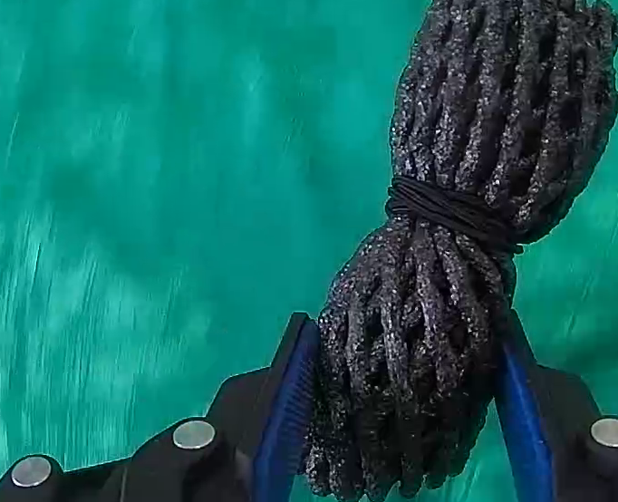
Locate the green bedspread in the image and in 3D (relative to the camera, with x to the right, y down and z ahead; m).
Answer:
(62, 170), at (-0.095, -0.028, 0.196)

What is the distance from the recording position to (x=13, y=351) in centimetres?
17.2

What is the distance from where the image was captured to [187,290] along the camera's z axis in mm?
178

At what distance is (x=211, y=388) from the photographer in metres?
0.165

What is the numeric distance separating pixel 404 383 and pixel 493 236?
35mm

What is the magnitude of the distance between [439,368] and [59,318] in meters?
0.133

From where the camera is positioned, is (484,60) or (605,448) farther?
(484,60)

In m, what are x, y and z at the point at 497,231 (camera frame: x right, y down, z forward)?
(0.037, -0.004, 0.107)

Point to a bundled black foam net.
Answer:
[470,188]

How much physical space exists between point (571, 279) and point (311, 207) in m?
0.091

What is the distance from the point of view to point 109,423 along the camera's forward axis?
0.163 m

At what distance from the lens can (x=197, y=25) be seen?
0.219m

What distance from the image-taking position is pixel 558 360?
0.526 ft

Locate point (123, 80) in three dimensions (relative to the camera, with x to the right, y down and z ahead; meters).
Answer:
(-0.077, -0.067, 0.211)

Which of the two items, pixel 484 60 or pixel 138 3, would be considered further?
pixel 138 3

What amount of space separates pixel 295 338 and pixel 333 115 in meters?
0.113

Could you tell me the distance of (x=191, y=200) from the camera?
18.9 cm

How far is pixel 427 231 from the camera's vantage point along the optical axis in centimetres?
11.2

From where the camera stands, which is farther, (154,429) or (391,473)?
(154,429)
